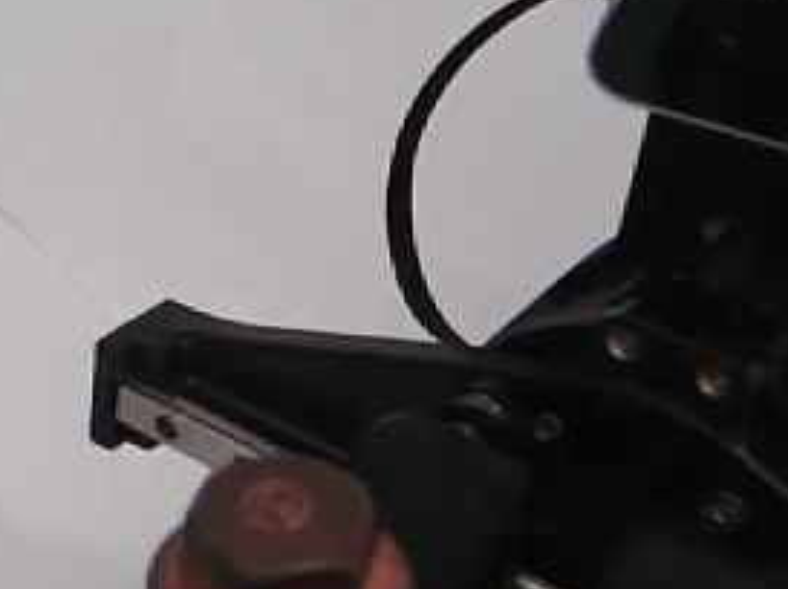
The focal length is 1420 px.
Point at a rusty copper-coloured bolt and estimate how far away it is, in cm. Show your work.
Pixel: (278, 584)
Opposite edges: (154, 568), (408, 568)
Size in the image = 408 - 154 = 254 px
Actual size ≈ 1.9 cm
Depth = focal length × actual size / size in the image = 1420 × 1.9 / 254 = 10.6 cm
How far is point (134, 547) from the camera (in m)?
0.63
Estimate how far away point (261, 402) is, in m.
0.21
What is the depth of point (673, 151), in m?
0.20
